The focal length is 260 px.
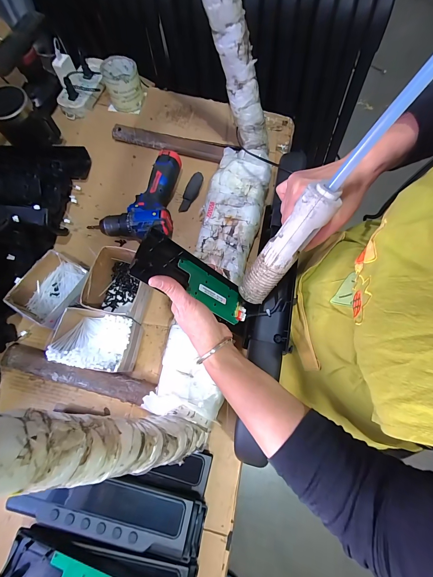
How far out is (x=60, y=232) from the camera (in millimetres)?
539

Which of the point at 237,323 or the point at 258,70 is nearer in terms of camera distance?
the point at 237,323

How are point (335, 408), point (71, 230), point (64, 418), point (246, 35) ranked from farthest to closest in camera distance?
1. point (71, 230)
2. point (246, 35)
3. point (335, 408)
4. point (64, 418)

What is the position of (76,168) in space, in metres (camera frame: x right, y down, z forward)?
(-0.325, -0.280, 0.604)

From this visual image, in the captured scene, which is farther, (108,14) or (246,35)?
(108,14)

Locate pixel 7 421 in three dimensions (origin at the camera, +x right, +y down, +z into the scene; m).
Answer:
(-0.139, 0.088, 0.173)

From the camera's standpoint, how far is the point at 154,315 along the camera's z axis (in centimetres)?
50.4

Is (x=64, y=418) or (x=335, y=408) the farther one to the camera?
(x=335, y=408)

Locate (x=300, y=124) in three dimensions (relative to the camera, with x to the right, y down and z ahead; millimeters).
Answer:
(297, -576, 903)

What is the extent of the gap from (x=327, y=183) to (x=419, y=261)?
112 mm

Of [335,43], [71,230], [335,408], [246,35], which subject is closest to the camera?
[335,408]

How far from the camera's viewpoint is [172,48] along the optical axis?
0.869 meters

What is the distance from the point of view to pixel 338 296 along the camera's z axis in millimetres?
313

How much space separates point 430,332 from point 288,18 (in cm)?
98.1

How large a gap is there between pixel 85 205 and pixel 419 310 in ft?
2.087

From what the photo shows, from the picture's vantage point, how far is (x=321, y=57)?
2.533ft

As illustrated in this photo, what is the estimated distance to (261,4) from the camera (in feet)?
2.316

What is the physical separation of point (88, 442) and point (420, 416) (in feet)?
0.769

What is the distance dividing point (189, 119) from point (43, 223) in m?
0.448

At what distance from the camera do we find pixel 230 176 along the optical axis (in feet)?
1.830

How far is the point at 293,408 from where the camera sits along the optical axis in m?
0.285

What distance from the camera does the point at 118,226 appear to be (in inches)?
21.13

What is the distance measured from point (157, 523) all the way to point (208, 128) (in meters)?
0.795
